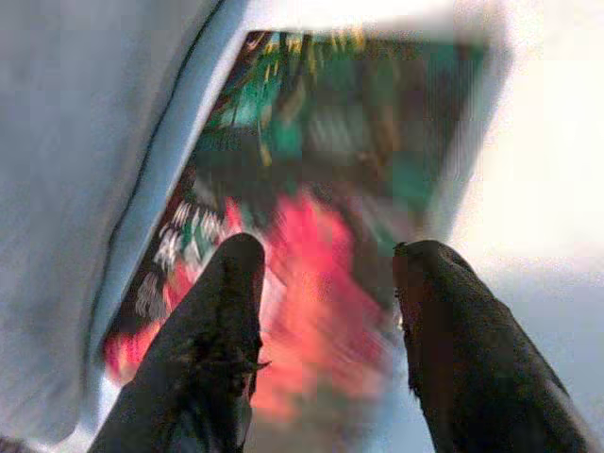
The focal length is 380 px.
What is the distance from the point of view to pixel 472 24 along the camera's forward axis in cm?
17.0

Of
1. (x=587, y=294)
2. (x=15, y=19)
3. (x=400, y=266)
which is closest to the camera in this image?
(x=400, y=266)

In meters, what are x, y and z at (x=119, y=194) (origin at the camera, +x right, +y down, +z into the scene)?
(-0.107, -0.017, 0.223)

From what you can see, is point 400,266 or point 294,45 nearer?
point 400,266

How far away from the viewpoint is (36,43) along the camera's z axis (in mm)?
177

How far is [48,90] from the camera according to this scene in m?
0.181

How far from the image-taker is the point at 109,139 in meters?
0.207

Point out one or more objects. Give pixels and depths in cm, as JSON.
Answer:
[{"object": "blurred cover", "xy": [321, 188], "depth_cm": 17.6}]

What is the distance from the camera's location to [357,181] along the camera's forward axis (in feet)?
0.553

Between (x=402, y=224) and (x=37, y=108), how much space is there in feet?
0.579

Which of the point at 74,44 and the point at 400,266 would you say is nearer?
the point at 400,266

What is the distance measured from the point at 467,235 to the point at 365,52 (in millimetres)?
104

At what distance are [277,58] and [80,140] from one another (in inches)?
4.49

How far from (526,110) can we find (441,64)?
0.135 feet

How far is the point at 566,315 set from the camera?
0.418 feet

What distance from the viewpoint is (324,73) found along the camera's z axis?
195 millimetres

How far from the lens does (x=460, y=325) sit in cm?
6.7

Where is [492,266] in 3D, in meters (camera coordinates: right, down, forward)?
(0.071, 0.016, 0.142)
